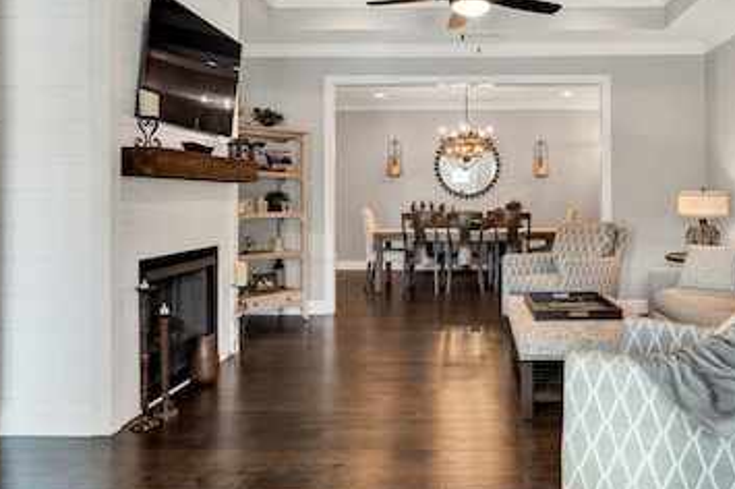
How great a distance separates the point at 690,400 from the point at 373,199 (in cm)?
890

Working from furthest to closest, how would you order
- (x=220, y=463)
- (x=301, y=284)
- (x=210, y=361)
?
(x=301, y=284), (x=210, y=361), (x=220, y=463)

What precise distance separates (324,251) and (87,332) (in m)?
3.24

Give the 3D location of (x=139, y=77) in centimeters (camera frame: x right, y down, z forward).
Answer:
(-121, -91, 364)

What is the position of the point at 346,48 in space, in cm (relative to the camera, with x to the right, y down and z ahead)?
(-18, -193, 630)

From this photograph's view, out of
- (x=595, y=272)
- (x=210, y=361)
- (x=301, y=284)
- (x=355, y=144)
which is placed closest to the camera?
(x=210, y=361)

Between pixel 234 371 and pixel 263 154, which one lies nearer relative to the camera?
pixel 234 371

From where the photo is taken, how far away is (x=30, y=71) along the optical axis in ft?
11.2

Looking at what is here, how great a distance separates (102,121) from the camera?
337 centimetres

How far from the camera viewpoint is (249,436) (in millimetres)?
3360

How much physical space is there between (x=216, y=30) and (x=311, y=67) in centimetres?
214

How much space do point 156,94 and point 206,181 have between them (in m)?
0.74

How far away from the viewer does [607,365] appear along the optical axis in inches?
81.1

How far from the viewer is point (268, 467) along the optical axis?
2970mm

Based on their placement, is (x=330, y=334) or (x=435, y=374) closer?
(x=435, y=374)

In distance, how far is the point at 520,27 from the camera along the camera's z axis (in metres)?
5.76

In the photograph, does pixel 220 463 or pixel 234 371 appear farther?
pixel 234 371

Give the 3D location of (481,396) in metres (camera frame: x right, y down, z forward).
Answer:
(0.67, 0.87, 3.72)

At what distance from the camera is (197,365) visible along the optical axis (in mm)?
4202

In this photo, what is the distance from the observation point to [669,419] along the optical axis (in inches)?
77.1

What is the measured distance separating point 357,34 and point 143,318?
3570 millimetres

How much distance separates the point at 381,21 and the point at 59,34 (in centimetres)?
311

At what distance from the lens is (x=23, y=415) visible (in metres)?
3.54
